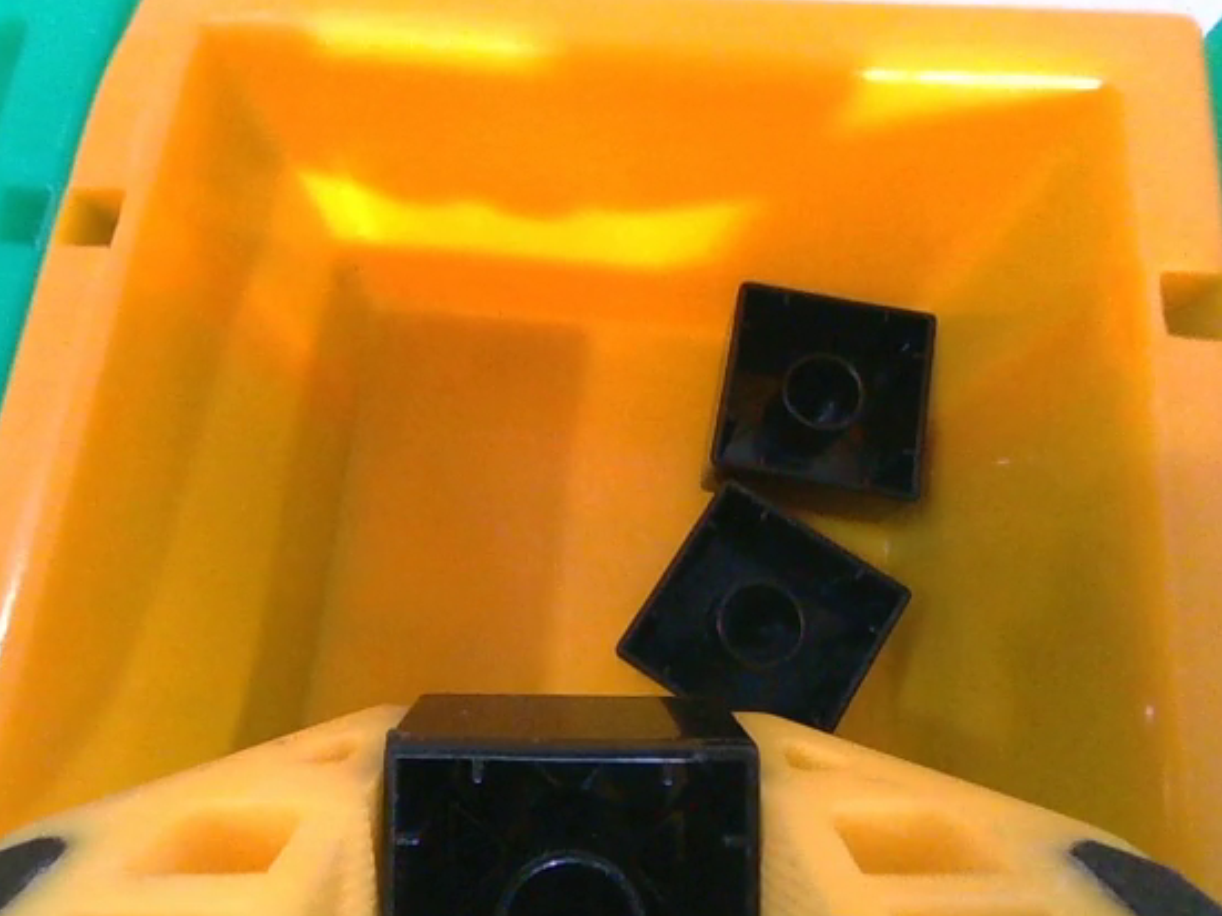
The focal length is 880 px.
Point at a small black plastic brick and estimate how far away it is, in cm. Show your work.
Position in the image: (548, 821)
Opposite edges: (384, 819), (757, 819)
Size in the image = 757 - 384 = 373 px
Actual size: about 3.1 cm
Depth = focal length * actual size / size in the image = 880 * 3.1 / 373 = 7.3 cm
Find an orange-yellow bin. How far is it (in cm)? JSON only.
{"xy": [351, 440], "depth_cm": 16.0}
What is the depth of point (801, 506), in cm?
14.5
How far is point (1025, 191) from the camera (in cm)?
10.7
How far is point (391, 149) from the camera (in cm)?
11.7
